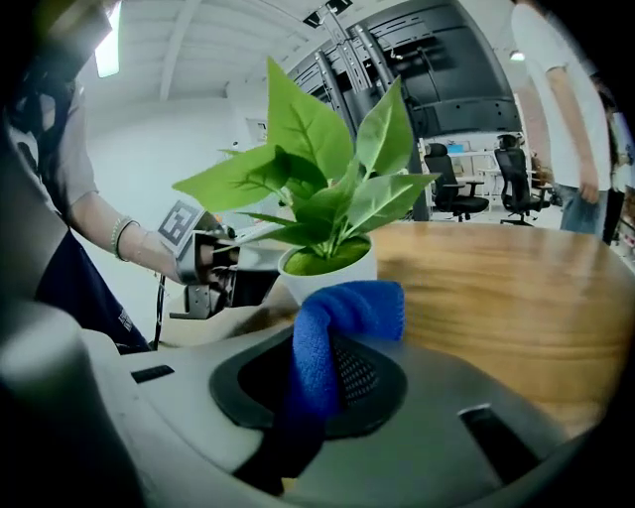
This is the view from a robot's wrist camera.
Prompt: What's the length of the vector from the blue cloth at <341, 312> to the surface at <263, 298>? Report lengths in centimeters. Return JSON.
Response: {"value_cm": 13.6}

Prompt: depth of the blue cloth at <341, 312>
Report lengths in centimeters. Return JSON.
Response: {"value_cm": 9.9}

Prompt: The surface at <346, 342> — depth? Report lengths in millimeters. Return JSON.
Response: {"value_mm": 78}

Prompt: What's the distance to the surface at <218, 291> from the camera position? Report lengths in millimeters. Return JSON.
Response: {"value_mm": 161}

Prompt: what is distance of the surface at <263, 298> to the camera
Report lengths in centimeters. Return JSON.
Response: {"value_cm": 19.8}

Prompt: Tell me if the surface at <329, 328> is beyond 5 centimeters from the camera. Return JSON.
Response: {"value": true}

